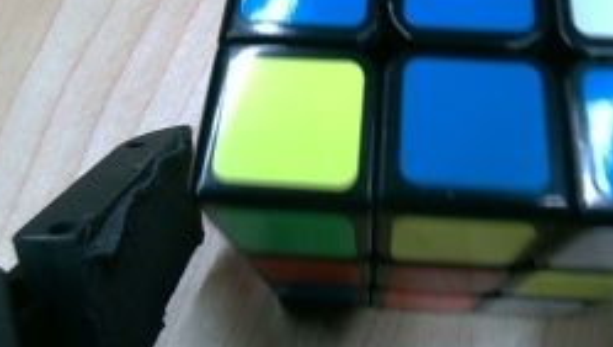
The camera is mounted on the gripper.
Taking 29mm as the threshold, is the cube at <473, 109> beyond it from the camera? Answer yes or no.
Yes

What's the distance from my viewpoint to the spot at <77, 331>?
70mm

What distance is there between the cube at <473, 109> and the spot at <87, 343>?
56mm

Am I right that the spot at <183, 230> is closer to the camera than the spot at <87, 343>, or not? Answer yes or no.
No

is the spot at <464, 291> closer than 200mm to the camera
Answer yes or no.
Yes

